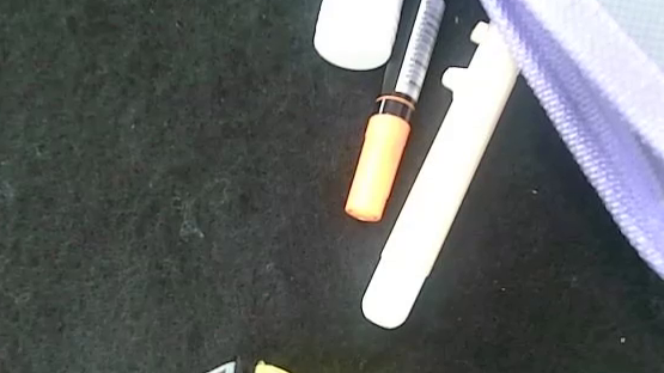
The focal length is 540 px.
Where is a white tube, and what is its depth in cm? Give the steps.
Position in the image: (358, 14)
Edges: (319, 8), (397, 25)
Size in pixels = sqrt((397 - 319)^2 + (25 - 8)^2) = 80 px
Actual size: about 2.2 cm
Depth = focal length * actual size / size in pixels = 540 * 2.2 / 80 = 14.8 cm
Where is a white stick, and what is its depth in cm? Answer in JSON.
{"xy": [443, 176], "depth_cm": 14.3}
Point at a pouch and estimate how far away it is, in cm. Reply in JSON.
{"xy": [580, 91], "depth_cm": 14.4}
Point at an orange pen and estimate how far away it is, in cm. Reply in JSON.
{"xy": [379, 171], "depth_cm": 14.7}
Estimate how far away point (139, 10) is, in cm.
15.7
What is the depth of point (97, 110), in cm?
15.4
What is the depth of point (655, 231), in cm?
14.4
